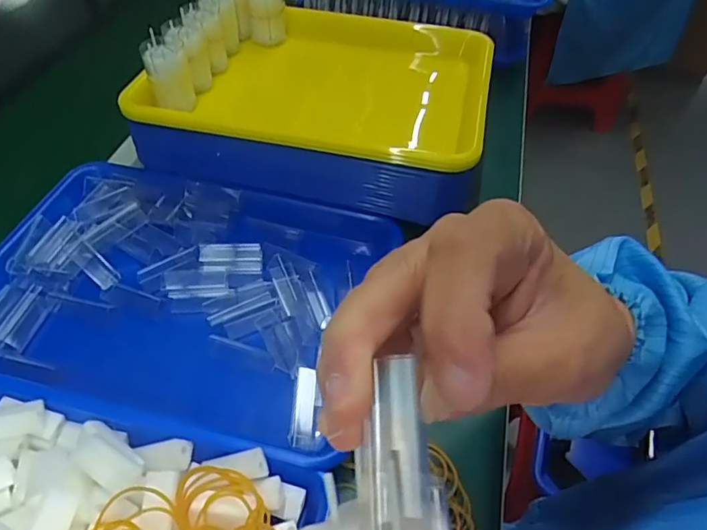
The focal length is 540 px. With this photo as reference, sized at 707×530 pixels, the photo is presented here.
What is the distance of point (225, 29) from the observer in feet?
1.879

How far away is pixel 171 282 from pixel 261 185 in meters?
0.126

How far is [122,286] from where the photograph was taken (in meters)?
0.450

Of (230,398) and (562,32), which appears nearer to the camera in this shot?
(230,398)

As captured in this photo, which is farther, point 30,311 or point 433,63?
point 433,63

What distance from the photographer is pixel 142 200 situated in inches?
19.75

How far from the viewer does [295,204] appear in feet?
1.693

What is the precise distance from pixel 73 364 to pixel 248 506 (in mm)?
185

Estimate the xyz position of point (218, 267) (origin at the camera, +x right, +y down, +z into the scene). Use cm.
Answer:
(-11.6, 0.2, 46.3)

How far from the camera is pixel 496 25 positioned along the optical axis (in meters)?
0.742

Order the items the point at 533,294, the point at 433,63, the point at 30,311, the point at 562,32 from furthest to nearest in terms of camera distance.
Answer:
the point at 562,32, the point at 433,63, the point at 30,311, the point at 533,294

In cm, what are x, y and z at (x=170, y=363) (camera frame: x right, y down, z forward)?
(-14.0, 7.6, 41.2)

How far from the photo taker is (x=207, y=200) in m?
0.520

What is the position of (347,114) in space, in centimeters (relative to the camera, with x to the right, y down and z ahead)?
(-0.9, -21.5, 77.7)

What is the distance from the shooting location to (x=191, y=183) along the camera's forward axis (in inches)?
20.40

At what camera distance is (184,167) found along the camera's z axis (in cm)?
51.4

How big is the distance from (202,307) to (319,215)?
0.147m

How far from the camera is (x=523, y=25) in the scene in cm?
76.6

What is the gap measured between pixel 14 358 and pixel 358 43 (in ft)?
1.554

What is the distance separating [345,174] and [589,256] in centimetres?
24.8

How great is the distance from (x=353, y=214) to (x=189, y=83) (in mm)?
205

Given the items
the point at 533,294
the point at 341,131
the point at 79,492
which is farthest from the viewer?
the point at 341,131

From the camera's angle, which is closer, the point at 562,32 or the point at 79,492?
the point at 79,492
